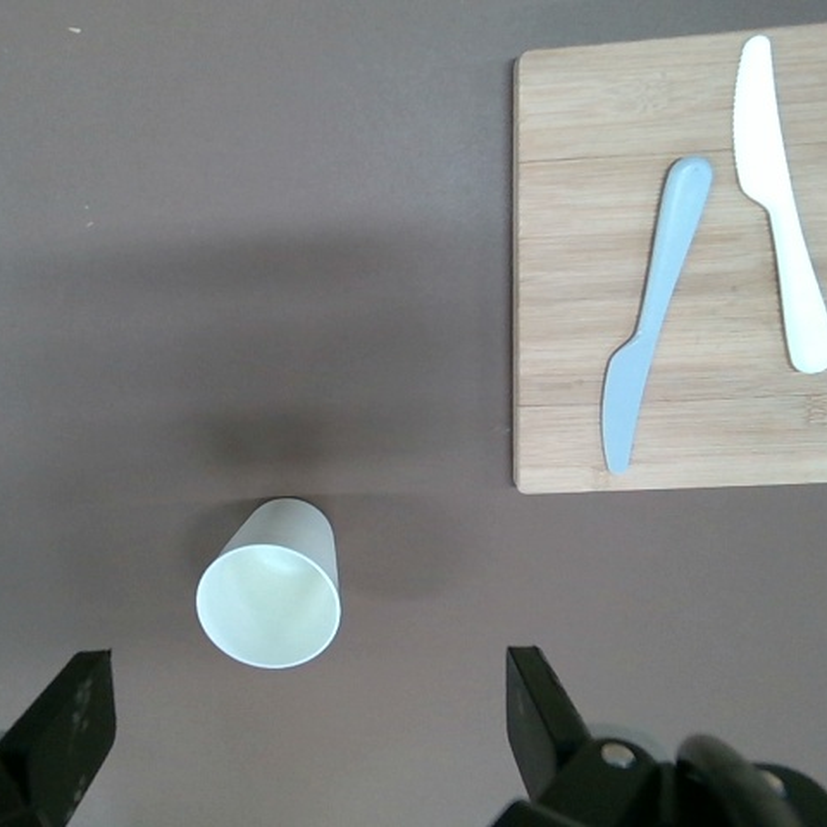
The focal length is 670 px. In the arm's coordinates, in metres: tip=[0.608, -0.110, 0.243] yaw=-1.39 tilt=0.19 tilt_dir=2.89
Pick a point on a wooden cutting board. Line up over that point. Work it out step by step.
Wooden cutting board: pixel (609, 116)
Where the gripper would land: (363, 399)
Offset right in the image ≈ 0.128 m
Offset up in the image ≈ 0.153 m
Image right, in the arm's axes = (cos(yaw), sin(yaw)) = (cos(-1.39), sin(-1.39)) = (0.180, -0.984)
Image up, in the arm's axes = (-sin(yaw), cos(yaw)) = (0.984, 0.180)
Move = offset right * image right + offset up * image up = 0.128 * (0.180, -0.984) + 0.153 * (0.984, 0.180) = (0.174, -0.098) m
New position = tip + move = (0.608, -0.110) + (0.174, -0.098) = (0.782, -0.208) m
Distance to move = sqrt(0.174^2 + (-0.098)^2) = 0.200 m
Lined up before moving (within 0.02 m)? 0.200 >= 0.02, so no
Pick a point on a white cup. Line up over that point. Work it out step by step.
White cup: pixel (267, 595)
Where the gripper would land: (363, 399)
Offset right in the image ≈ -0.058 m
Offset up in the image ≈ -0.115 m
Image right, in the arm's axes = (cos(yaw), sin(yaw)) = (cos(-1.39), sin(-1.39)) = (0.180, -0.984)
Image up, in the arm's axes = (-sin(yaw), cos(yaw)) = (0.984, 0.180)
Move = offset right * image right + offset up * image up = -0.058 * (0.180, -0.984) + (-0.115) * (0.984, 0.180) = (-0.124, 0.036) m
New position = tip + move = (0.608, -0.110) + (-0.124, 0.036) = (0.484, -0.074) m
Distance to move = sqrt((-0.124)^2 + 0.036^2) = 0.129 m
Lined up before moving (within 0.02 m)? 0.129 >= 0.02, so no
